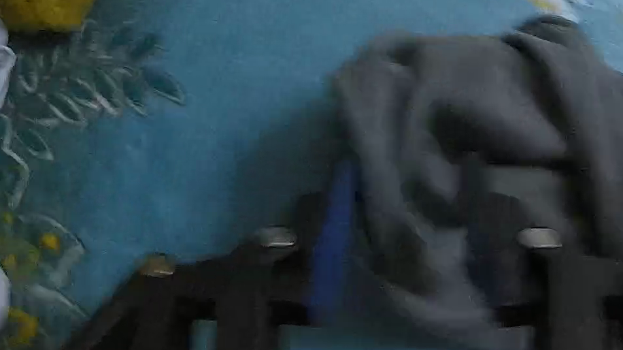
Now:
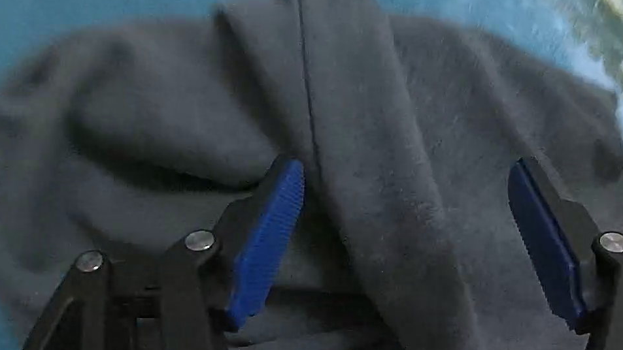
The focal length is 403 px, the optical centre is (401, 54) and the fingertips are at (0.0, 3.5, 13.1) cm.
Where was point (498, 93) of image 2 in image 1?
out of view
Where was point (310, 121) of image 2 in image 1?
[590, 128]
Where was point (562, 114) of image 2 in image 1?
out of view
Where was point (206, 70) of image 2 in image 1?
[519, 83]
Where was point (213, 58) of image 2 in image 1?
[522, 76]
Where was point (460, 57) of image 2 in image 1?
out of view
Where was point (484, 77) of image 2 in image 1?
out of view
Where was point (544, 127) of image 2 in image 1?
out of view
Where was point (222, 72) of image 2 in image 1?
[528, 87]
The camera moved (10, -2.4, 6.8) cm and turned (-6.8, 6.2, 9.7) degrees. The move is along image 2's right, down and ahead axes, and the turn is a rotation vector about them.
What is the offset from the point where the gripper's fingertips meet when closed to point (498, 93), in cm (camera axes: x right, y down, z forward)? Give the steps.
Same point in image 1: out of view, so can't triangulate
Depth by eye ~ 17.6 cm
Right of the camera = (x - centre x) * depth / focal length = (498 - 401) * 17.6 / 403 = 4.2 cm
Down from the camera = (y - centre y) * depth / focal length = (93 - 54) * 17.6 / 403 = 1.7 cm
From the fingertips = (right, down, depth) - fingertips = (4.2, 1.7, 17.6) - (0.0, 3.5, 13.1) = (4.2, -1.8, 4.5) cm
Between the fingers? no
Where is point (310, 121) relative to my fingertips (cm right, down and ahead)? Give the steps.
Same point in image 1: (590, 128)
Lens distortion: too large to triangulate
Depth by eye ~ 13.6 cm
Right of the camera = (x - centre x) * depth / focal length = (310 - 401) * 13.6 / 403 = -3.1 cm
Down from the camera = (y - centre y) * depth / focal length = (121 - 54) * 13.6 / 403 = 2.3 cm
From the fingertips = (right, down, depth) - fingertips = (-3.1, 2.3, 13.6) - (0.0, 3.5, 13.1) = (-3.1, -1.2, 0.5) cm
Between the fingers? maybe
